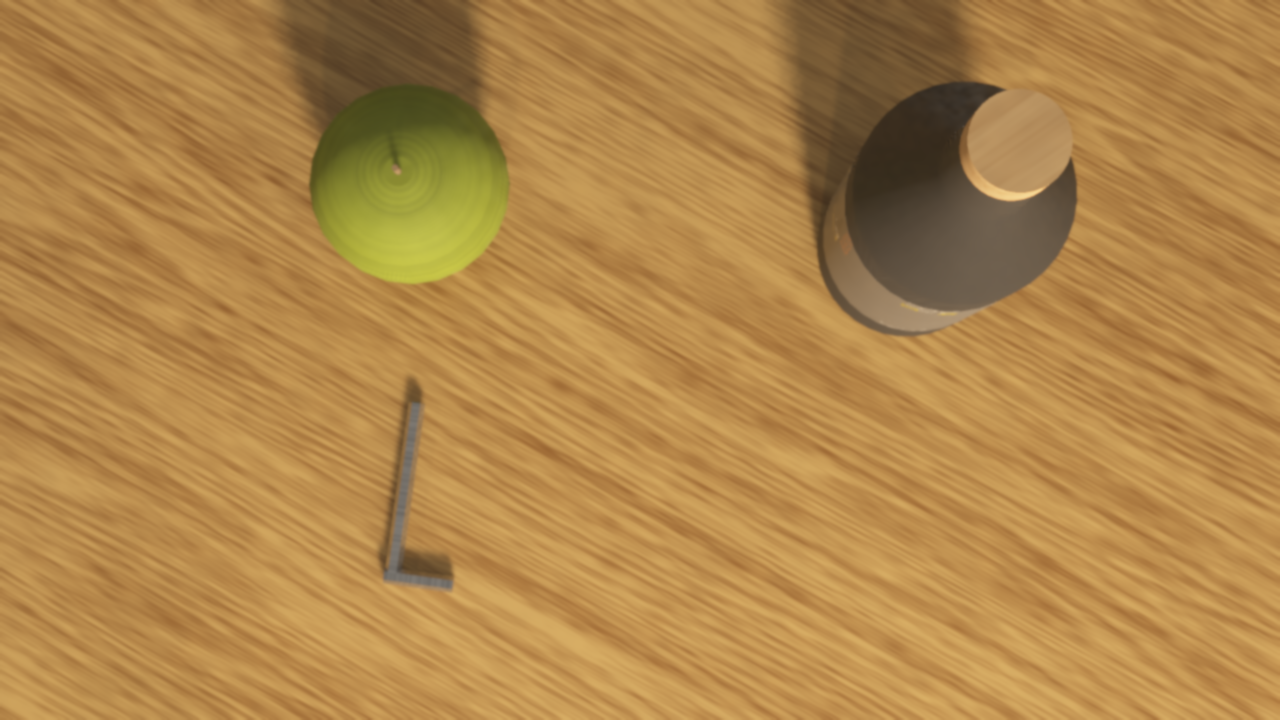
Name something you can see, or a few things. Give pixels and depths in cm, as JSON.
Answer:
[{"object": "bottle", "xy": [949, 207], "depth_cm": 67.9}]

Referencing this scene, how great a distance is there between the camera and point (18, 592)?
2.997 feet

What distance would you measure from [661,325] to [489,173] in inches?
4.21

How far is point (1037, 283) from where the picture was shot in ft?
2.996

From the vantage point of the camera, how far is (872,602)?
908 millimetres

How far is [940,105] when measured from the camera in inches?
27.86

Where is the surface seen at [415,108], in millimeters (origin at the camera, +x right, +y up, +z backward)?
(-89, 100, -853)

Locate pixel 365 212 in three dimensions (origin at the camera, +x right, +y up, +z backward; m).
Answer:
(-0.108, 0.058, -0.848)

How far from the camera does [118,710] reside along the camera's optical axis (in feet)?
2.986

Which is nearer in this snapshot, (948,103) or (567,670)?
(948,103)

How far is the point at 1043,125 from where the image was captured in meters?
0.614

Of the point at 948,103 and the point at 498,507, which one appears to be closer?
the point at 948,103

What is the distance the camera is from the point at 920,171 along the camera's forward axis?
0.688m

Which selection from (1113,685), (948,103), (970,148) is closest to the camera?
(970,148)

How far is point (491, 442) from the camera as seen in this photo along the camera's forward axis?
91.3 cm

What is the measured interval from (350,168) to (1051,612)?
34.6cm

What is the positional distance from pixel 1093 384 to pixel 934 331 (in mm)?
74

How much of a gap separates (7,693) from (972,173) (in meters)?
0.505
